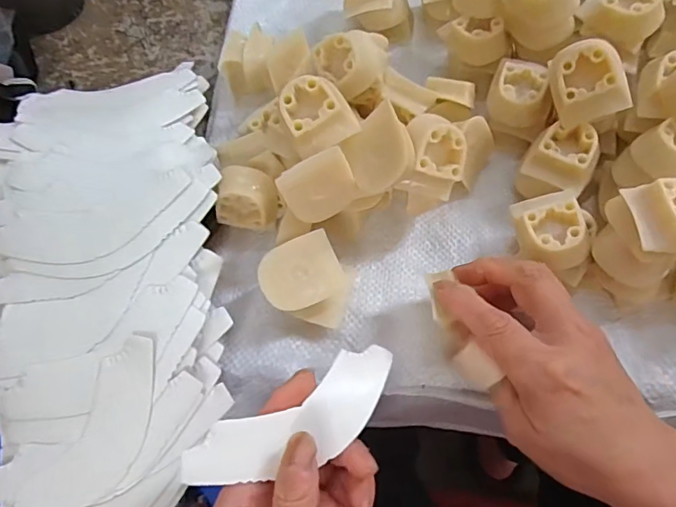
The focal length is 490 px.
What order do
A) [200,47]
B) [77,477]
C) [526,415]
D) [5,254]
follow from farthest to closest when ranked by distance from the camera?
[200,47]
[5,254]
[77,477]
[526,415]

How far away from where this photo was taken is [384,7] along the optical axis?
0.366 m

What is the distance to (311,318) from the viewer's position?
0.293m

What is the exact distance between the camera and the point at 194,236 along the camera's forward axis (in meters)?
0.292

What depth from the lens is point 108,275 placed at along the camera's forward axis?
0.916 ft

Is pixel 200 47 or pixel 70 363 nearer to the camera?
pixel 70 363

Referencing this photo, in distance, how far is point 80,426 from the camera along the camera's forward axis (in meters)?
0.265

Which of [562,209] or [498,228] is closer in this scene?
[562,209]

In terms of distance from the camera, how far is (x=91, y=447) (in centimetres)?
26.3

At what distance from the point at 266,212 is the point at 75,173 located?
0.119 meters

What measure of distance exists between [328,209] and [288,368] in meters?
0.096

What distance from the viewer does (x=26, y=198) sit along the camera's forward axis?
0.296 m

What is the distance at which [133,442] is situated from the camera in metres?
0.263

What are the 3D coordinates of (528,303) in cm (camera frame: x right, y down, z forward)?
(9.8, 2.5, 24.6)

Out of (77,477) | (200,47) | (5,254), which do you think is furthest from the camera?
(200,47)

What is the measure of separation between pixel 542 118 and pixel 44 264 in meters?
0.320

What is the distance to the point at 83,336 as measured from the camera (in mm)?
273

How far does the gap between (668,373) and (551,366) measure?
0.373 ft

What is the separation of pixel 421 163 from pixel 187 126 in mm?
169

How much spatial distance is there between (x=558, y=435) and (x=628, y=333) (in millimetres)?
104

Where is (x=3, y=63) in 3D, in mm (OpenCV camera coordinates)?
(-257, -146, 382)

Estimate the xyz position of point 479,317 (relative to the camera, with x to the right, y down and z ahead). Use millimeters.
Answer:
(71, 32, 241)
